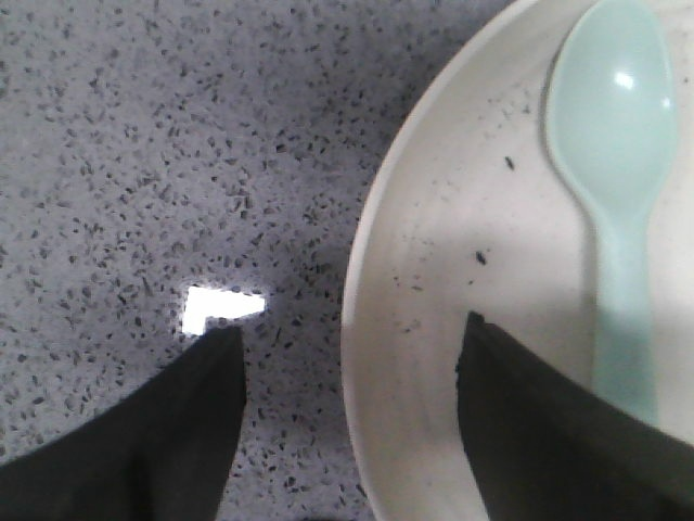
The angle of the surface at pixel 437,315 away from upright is 86°.
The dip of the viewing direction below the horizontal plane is 85°.
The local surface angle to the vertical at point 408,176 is 25°.
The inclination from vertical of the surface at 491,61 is 33°.
